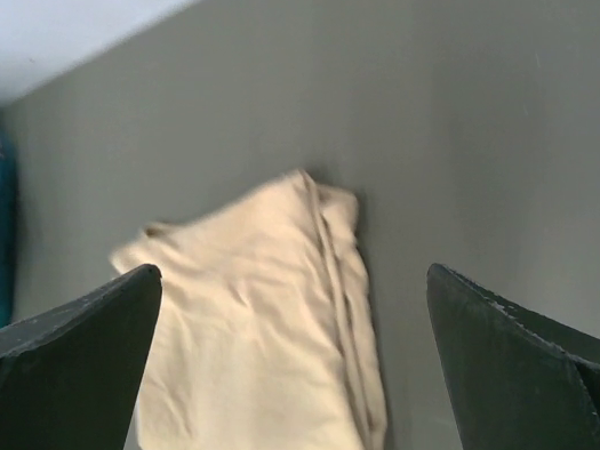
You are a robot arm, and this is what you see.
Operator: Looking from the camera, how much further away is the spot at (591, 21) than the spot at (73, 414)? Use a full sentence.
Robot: The range offset of the spot at (591, 21) beyond the spot at (73, 414) is 14.5 cm.
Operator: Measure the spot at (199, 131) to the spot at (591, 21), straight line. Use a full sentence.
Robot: The spot at (199, 131) and the spot at (591, 21) are 31.1 cm apart.
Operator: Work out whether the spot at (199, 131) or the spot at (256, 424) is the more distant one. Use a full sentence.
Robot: Checking the spot at (199, 131) against the spot at (256, 424), the farther from the camera turns out to be the spot at (199, 131).
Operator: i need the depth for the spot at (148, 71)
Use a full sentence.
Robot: The distance from the camera to the spot at (148, 71) is 46.1 cm.
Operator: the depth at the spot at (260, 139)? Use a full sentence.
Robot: The spot at (260, 139) has a depth from the camera of 37.4 cm.
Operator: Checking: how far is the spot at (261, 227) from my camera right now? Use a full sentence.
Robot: In camera coordinates, the spot at (261, 227) has a depth of 34.3 cm.
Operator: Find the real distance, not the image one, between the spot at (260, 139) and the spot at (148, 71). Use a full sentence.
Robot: In the real scene, the spot at (260, 139) and the spot at (148, 71) are separated by 17.6 cm, point to point.
